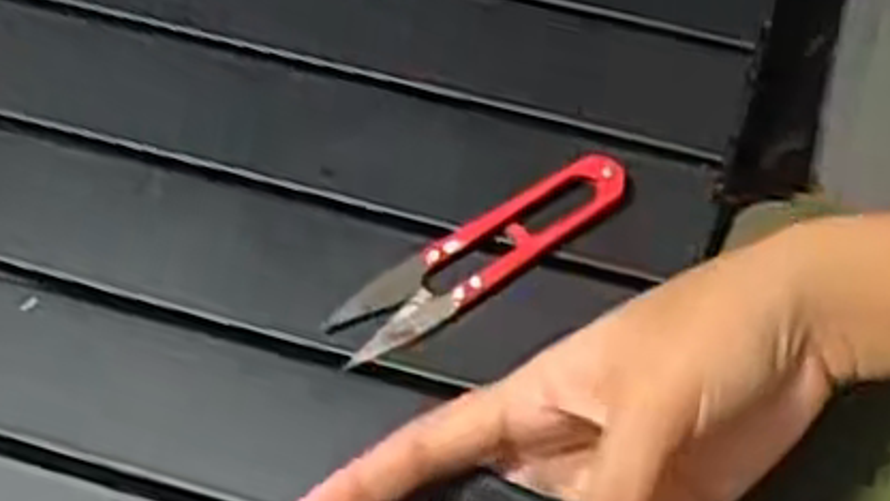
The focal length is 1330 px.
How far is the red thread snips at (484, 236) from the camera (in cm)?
48.4
